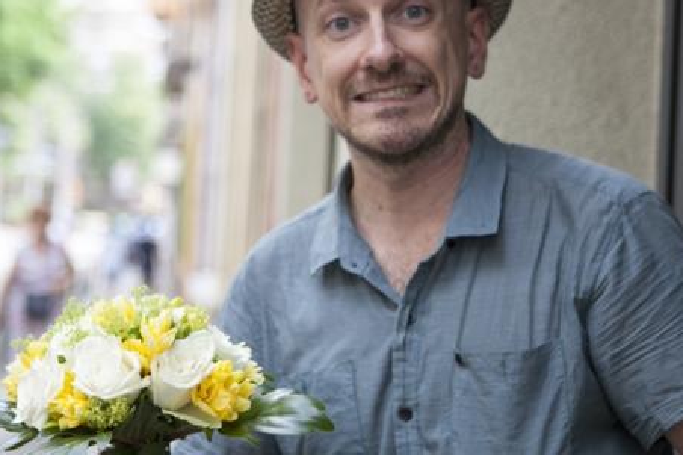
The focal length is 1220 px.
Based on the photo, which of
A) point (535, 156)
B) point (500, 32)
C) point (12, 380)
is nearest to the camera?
point (12, 380)

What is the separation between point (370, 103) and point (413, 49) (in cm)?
13

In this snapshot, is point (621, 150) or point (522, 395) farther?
point (621, 150)

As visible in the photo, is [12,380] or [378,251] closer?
[12,380]

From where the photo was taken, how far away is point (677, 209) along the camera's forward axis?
10.4 feet

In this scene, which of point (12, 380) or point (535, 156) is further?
point (535, 156)

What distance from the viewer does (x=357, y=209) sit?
2.53 m

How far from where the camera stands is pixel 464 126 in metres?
2.50

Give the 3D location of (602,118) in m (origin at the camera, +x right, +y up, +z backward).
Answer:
(0.71, 0.29, -3.30)

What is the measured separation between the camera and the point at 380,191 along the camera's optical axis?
2455mm

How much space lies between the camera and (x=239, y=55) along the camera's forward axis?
38.2ft

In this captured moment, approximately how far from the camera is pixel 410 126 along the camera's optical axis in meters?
2.35

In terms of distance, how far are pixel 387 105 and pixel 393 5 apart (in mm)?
202

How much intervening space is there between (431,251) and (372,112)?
0.96 ft

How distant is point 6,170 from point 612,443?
76.9 m

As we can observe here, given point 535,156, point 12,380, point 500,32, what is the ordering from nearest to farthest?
point 12,380
point 535,156
point 500,32

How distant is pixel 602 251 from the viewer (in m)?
2.13

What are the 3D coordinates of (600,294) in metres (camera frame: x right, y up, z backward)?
(0.45, -0.12, -2.12)

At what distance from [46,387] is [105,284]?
94.7 feet

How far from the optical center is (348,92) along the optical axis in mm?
2414

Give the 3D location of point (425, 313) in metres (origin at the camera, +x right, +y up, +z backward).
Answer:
(0.16, -0.16, -2.26)

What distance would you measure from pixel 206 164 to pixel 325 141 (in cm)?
1227

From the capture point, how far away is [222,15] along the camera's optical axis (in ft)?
52.5
